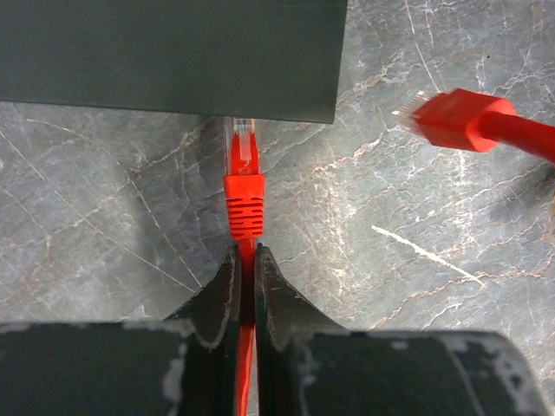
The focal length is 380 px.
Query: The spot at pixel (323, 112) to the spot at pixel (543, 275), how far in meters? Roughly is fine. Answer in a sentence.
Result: The segment joining the spot at pixel (323, 112) and the spot at pixel (543, 275) has a length of 0.15 meters.
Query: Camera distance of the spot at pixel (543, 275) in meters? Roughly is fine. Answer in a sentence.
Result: The distance between the camera and the spot at pixel (543, 275) comes out to 0.19 meters.
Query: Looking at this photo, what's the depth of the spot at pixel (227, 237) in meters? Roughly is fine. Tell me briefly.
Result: The depth of the spot at pixel (227, 237) is 0.15 meters.
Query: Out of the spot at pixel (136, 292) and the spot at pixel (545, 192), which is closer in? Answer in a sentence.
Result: For the spot at pixel (136, 292) versus the spot at pixel (545, 192), closer to the camera is the spot at pixel (136, 292).
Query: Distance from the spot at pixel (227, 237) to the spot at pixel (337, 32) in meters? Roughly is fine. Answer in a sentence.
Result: A string stretched from the spot at pixel (337, 32) to the spot at pixel (227, 237) would measure 0.08 meters.
